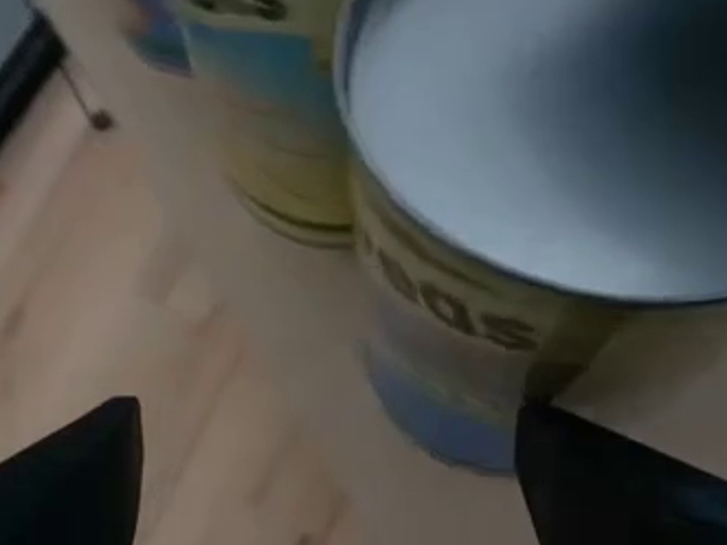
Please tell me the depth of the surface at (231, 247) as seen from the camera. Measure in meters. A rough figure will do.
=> 0.19m
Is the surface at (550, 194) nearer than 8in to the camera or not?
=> yes
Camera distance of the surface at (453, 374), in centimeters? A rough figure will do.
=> 11cm
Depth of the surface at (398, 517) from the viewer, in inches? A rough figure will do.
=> 6in
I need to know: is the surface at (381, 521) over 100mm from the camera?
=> yes
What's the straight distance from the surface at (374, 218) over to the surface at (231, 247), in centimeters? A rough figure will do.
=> 10cm
